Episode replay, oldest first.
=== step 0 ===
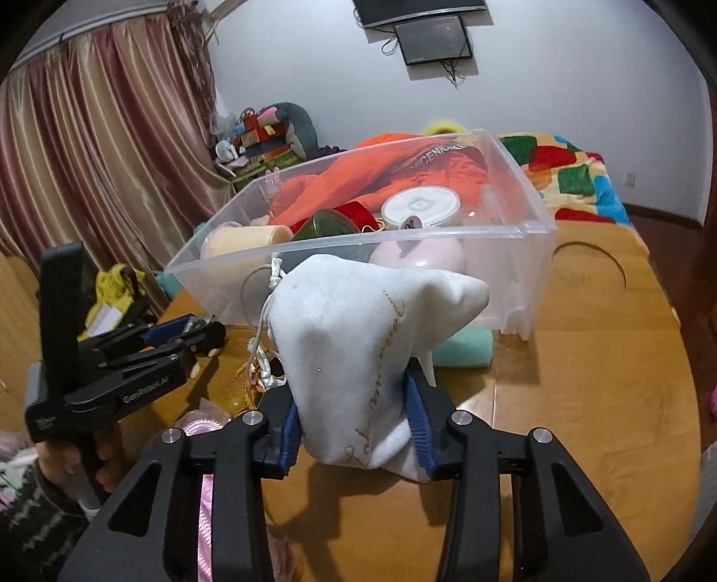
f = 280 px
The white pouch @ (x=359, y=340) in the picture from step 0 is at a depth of 8.8 cm.
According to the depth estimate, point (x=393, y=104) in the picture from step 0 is 138.9 cm from the camera.
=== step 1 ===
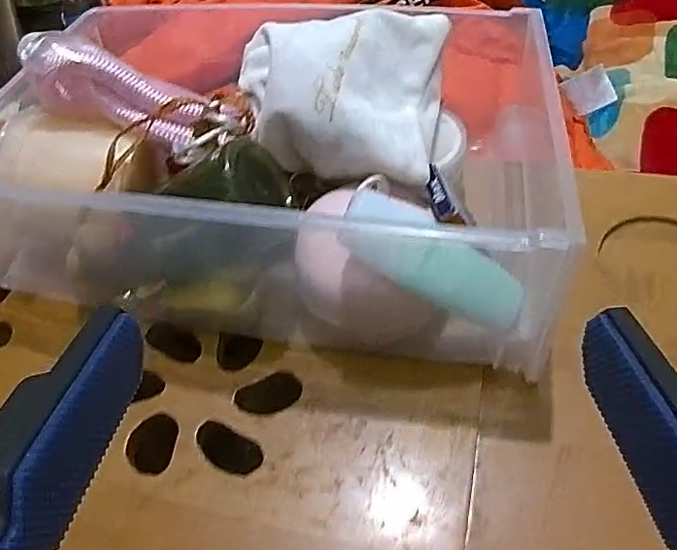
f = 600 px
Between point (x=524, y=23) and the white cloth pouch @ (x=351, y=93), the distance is 9.9 cm.
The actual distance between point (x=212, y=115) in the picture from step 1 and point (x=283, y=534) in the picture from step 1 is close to 16.4 cm.
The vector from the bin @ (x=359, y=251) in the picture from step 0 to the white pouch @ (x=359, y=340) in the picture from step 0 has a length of 4.9 cm.
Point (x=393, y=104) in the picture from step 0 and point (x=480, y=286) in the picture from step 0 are 175.4 cm apart.
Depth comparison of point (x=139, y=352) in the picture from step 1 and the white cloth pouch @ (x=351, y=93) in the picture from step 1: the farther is the white cloth pouch @ (x=351, y=93) in the picture from step 1.
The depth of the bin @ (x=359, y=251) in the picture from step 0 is 12.3 cm.
